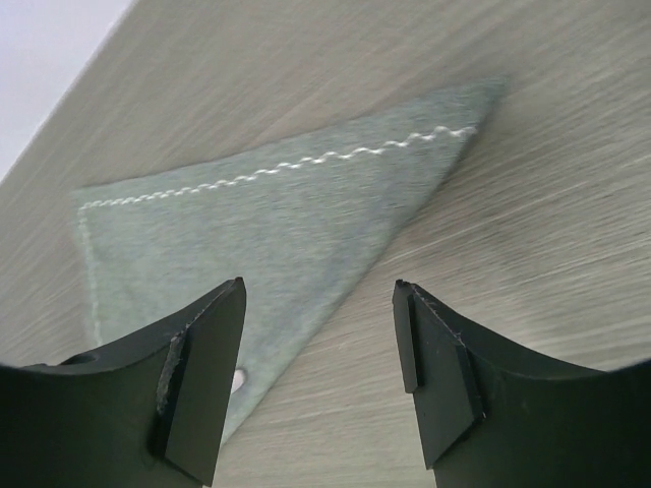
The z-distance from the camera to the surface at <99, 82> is forty-three centimetres.
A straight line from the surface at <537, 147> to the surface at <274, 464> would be thirty-one centimetres long.
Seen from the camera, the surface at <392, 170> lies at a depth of twenty-five centimetres.
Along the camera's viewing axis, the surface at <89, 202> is forty-six centimetres out.
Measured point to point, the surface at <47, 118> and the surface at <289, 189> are forty-one centimetres apart.
